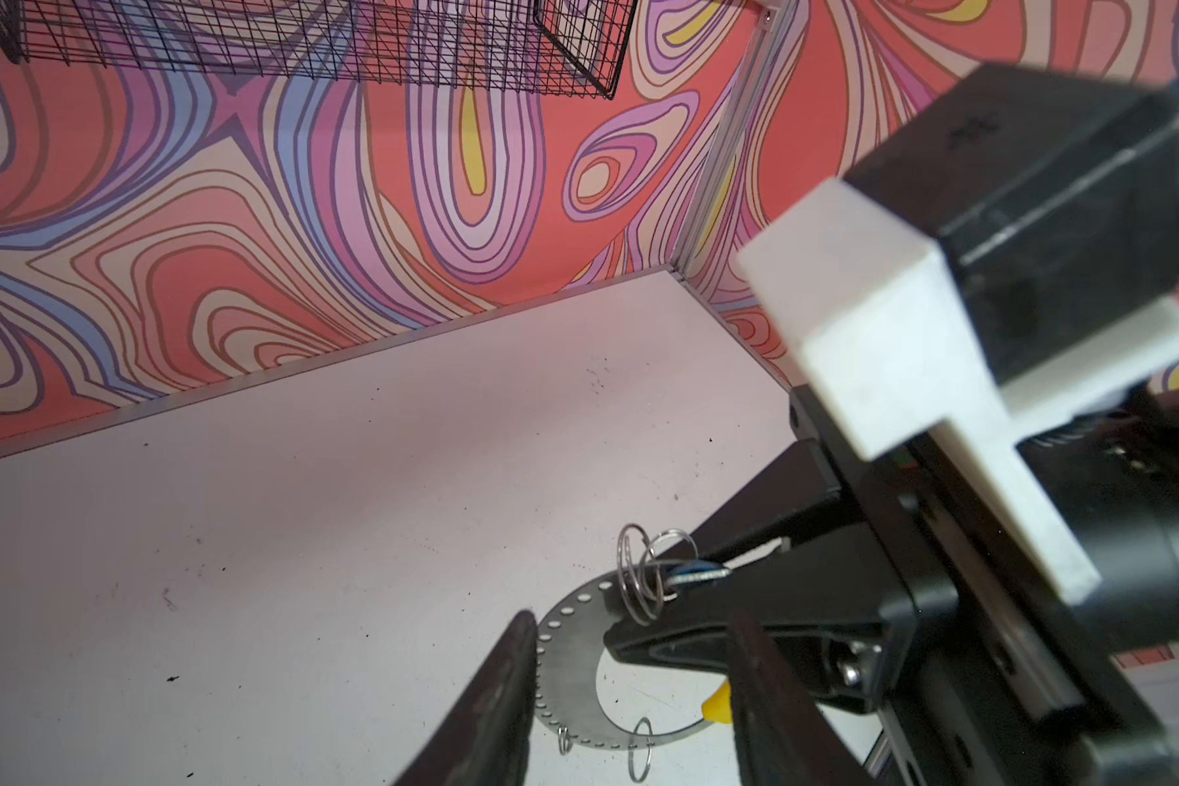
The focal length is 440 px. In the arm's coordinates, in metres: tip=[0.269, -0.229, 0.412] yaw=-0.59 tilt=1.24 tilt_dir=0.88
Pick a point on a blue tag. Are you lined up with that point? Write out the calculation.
Blue tag: pixel (702, 575)
Spot straight below the gripper: (557, 721)
Error right in the image ≈ 0.025 m
Error up in the image ≈ 0.020 m
Image right, in the arm's axes = (cos(yaw), sin(yaw)) = (cos(-0.59), sin(-0.59)) = (0.831, -0.556)
Image up, in the arm's axes = (-sin(yaw), cos(yaw)) = (0.556, 0.831)
Move = error right * image right + error up * image up = 0.025 * (0.831, -0.556) + 0.020 * (0.556, 0.831) = (0.032, 0.003) m
New position = tip + move = (0.269, -0.229) + (0.032, 0.003) = (0.301, -0.226) m
Length of the move = sqrt(0.032^2 + 0.003^2) = 0.032 m
Lined up (within 0.02 m)? 0.032 >= 0.02, so no
